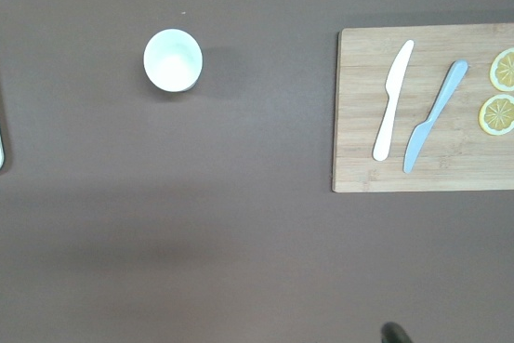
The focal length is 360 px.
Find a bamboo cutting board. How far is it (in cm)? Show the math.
Location: (461, 157)
Endpoints: (423, 26), (423, 191)
Span in the image = 191 - 26 = 165 px
Real span ≈ 23.7 cm
Distance = focal length × real span / span in the image = 360 × 23.7 / 165 = 51.7 cm
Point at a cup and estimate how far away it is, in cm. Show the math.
Location: (172, 52)
Endpoints: (143, 60), (202, 60)
Span in the image = 202 - 143 = 59 px
Real span ≈ 7.7 cm
Distance = focal length × real span / span in the image = 360 × 7.7 / 59 = 47.0 cm
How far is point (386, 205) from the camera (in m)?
0.575
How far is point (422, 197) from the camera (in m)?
0.571
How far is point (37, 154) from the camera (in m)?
0.573
